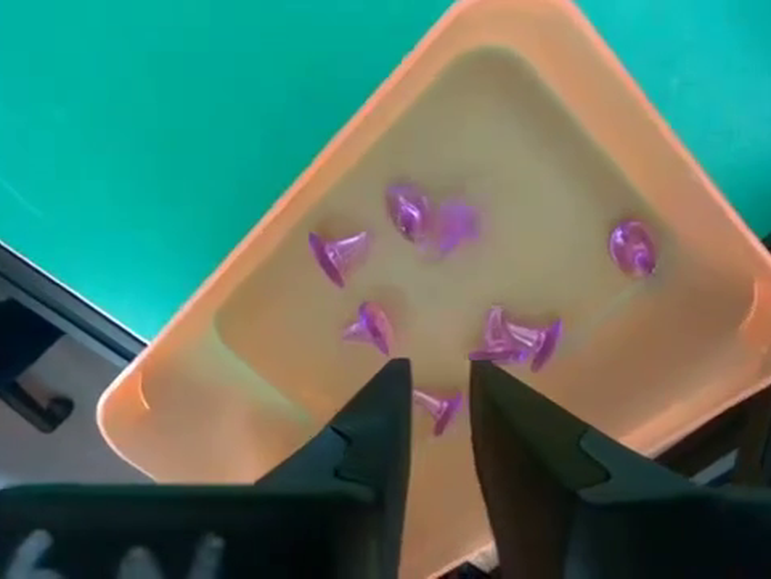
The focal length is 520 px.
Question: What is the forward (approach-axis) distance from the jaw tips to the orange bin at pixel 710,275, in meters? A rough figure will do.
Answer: Roughly 0.07 m

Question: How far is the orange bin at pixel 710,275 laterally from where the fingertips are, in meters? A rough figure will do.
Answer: Right by 0.10 m

